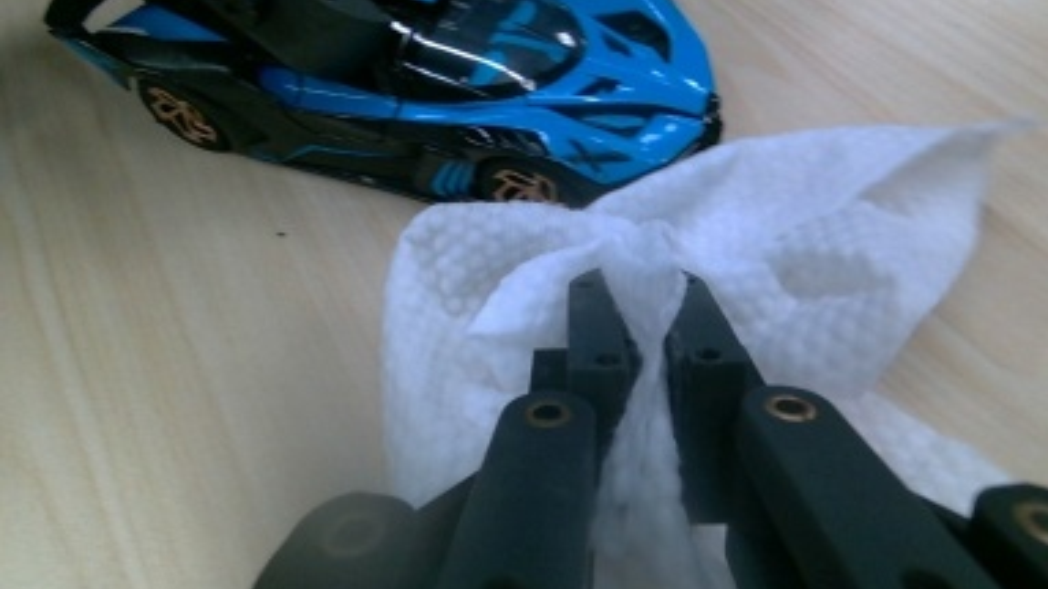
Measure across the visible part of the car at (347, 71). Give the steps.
Actual span: about 14.1 cm
Opposite edges: (92, 62), (713, 86)
Span in the image = sqrt((713 - 92)^2 + (86 - 62)^2) = 621 px
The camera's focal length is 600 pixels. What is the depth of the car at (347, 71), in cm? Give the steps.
Depth = focal length * actual span / span in the image = 600 * 14.1 / 621 = 13.6 cm
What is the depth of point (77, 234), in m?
0.139
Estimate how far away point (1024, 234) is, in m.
0.125
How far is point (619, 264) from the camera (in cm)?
9.0
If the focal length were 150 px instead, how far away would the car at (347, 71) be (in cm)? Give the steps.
Depth = focal length * actual span / span in the image = 150 * 14.1 / 621 = 3.4 cm
